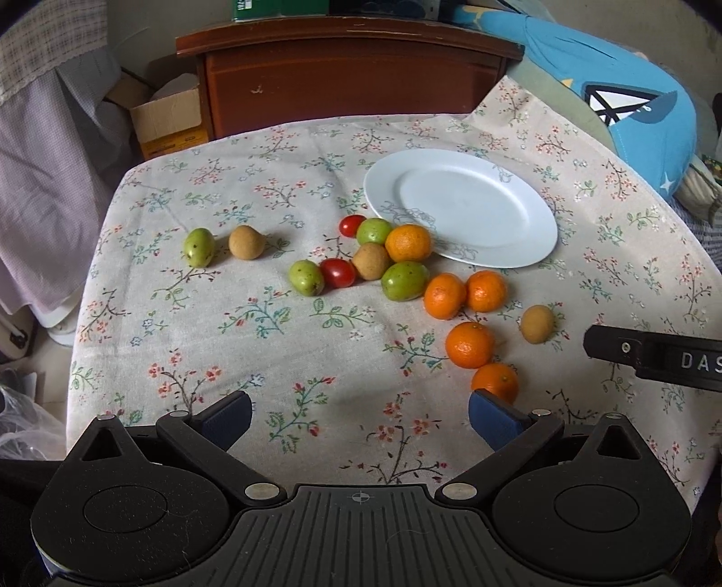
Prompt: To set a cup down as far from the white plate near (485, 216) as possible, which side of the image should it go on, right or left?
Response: Left

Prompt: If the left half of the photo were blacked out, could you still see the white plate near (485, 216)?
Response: Yes

